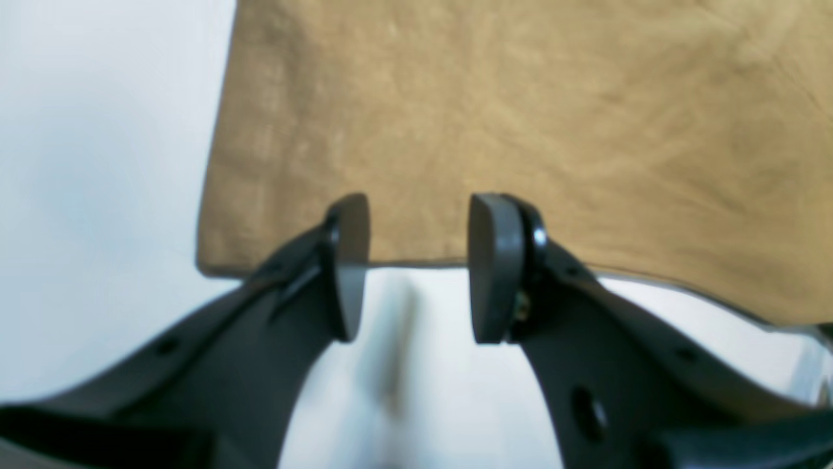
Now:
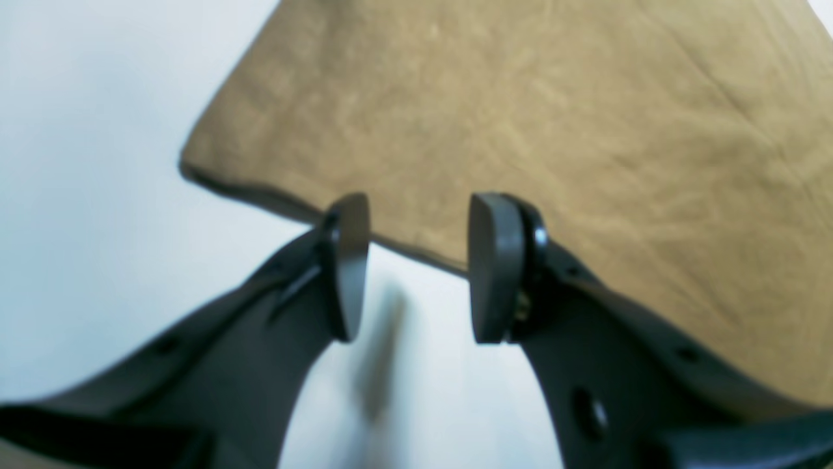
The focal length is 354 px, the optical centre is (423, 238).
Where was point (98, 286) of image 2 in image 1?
out of view
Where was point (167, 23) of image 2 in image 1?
out of view
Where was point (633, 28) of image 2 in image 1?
out of view
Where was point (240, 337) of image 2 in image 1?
on the gripper
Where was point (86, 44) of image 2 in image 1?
out of view
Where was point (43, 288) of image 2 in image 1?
out of view
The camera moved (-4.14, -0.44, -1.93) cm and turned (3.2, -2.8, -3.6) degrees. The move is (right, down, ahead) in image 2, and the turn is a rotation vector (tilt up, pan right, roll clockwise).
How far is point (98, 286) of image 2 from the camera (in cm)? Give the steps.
Same point in image 1: out of view, so can't triangulate
Depth ≈ 13.2 cm
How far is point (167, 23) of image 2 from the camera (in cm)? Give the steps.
Same point in image 1: out of view, so can't triangulate
Depth ≈ 14.4 cm
